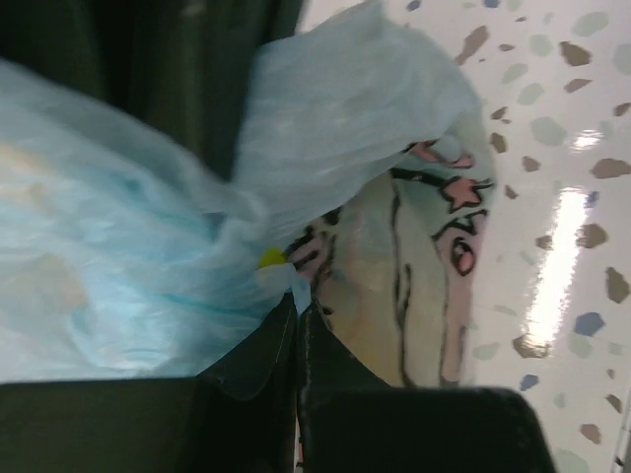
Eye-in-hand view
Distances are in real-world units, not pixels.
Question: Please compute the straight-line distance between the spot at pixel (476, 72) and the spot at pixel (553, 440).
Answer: 225 millimeters.

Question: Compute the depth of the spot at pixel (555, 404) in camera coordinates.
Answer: 212 millimeters.

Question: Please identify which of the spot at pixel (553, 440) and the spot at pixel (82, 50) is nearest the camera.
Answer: The spot at pixel (82, 50).

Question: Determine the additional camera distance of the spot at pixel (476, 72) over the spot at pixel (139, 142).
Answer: 166 millimeters.

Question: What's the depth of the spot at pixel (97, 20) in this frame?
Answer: 66 millimeters.

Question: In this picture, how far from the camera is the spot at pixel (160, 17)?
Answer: 68 millimeters.

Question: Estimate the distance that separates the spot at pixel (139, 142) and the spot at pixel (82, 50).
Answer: 19 millimeters.

